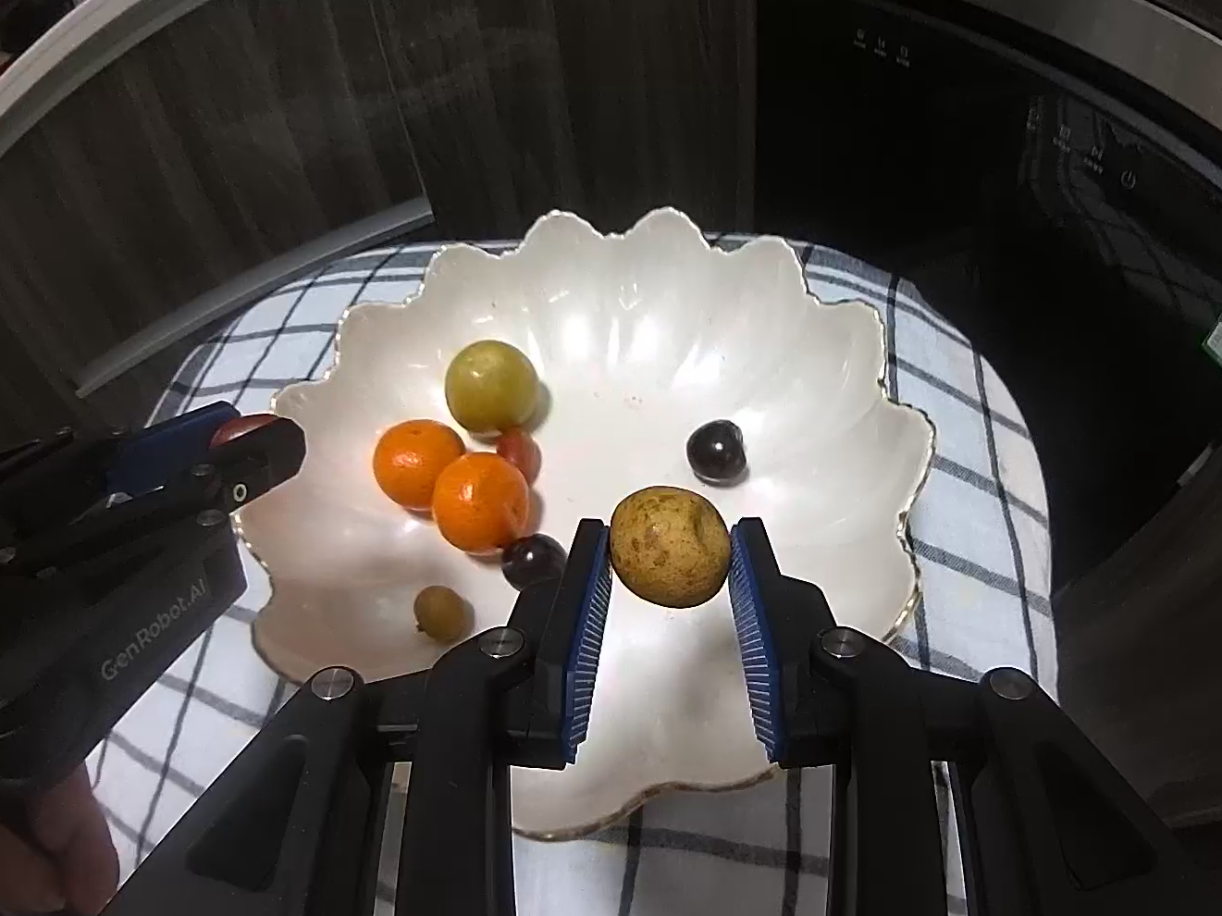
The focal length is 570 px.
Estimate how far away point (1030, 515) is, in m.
0.24
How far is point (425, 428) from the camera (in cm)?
24.8
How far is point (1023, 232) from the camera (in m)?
0.36
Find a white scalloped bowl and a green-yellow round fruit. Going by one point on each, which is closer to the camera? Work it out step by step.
White scalloped bowl: pixel (648, 331), depth ≈ 30.2 cm
Green-yellow round fruit: pixel (668, 536), depth ≈ 10.9 cm
Compare the depths: 10.9 < 30.2
Closer: green-yellow round fruit
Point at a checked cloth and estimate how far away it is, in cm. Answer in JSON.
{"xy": [730, 870], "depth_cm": 15.0}
